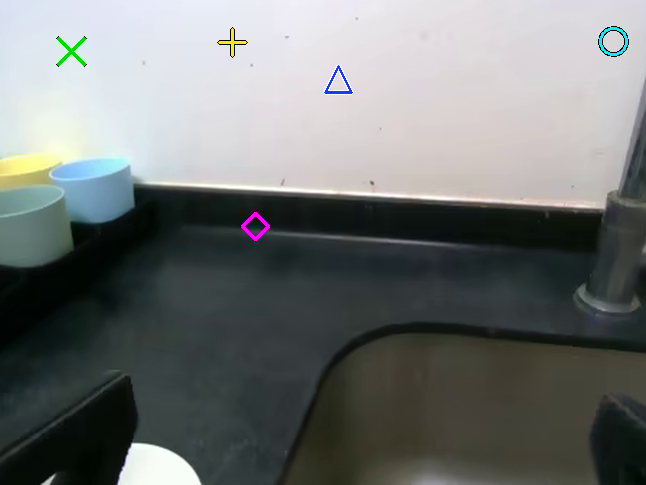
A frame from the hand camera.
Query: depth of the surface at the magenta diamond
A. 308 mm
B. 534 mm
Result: B.
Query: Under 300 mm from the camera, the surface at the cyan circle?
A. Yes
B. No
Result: B.
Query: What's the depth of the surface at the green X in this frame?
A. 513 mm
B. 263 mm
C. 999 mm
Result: A.
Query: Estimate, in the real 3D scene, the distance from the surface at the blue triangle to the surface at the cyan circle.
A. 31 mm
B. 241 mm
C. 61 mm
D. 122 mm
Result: B.
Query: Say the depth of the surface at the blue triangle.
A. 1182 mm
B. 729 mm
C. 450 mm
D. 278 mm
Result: C.
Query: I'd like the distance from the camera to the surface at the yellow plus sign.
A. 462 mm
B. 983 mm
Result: A.
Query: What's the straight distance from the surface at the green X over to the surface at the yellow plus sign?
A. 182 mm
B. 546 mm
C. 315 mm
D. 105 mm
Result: A.
